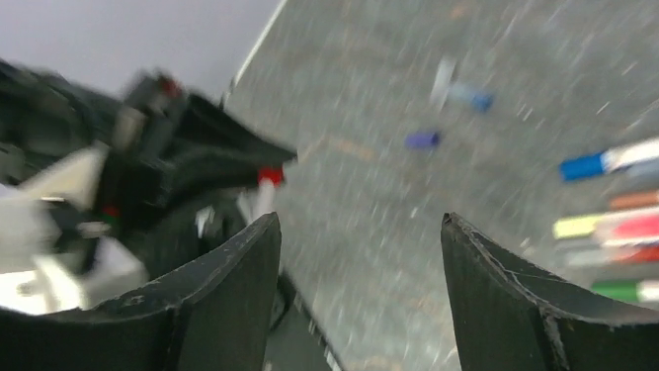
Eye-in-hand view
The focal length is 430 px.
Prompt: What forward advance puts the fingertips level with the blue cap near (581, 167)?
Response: 11.5 cm

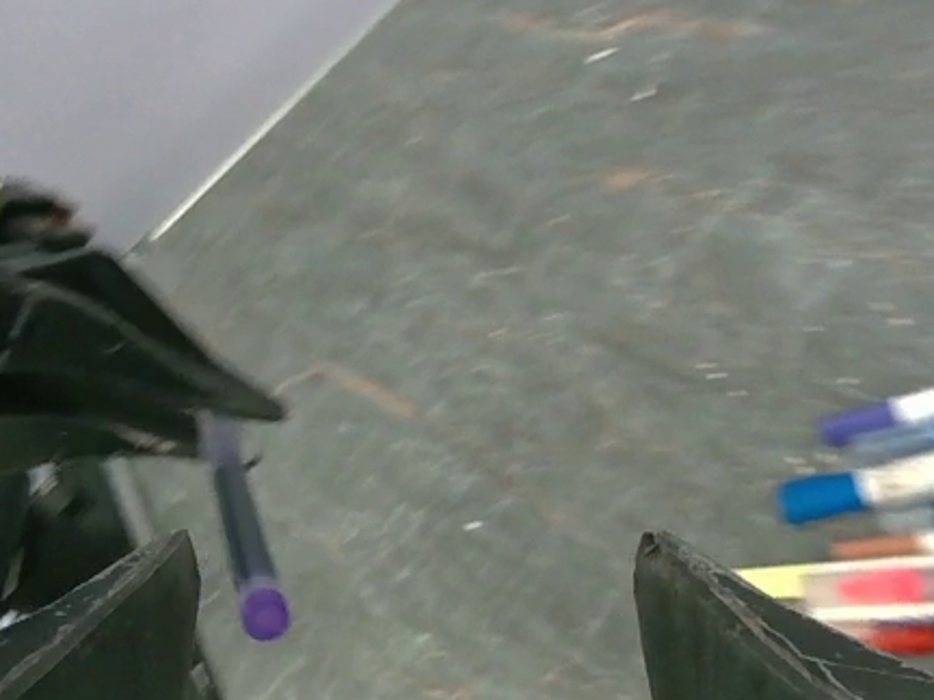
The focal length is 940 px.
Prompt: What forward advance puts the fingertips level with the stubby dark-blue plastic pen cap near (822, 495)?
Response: 13.2 cm

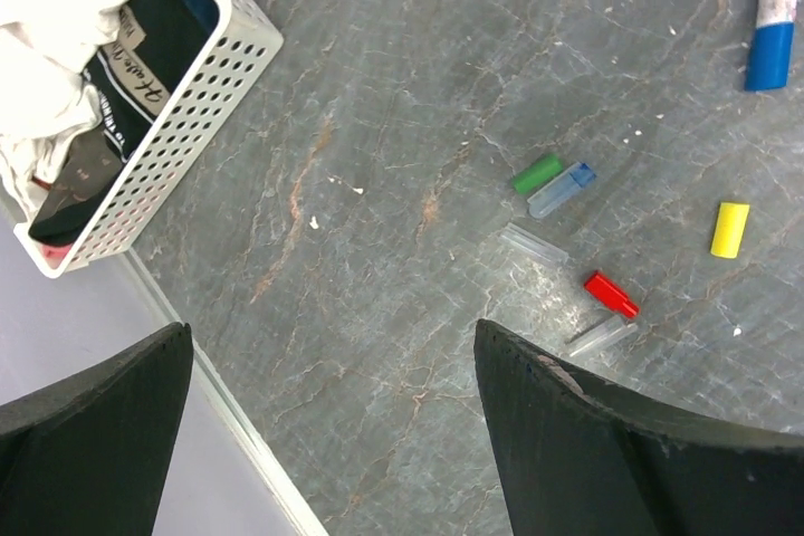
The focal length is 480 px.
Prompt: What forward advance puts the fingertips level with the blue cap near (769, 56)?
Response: 15.7 cm

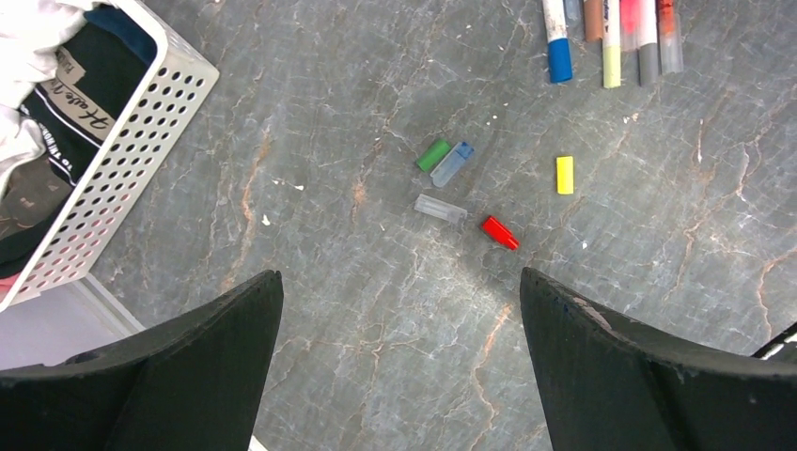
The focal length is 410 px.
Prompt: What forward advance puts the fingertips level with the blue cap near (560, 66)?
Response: 21.6 cm

